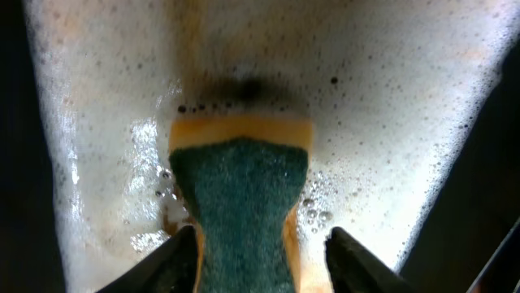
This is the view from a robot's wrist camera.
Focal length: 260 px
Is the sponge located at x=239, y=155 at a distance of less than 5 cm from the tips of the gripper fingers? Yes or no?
Yes
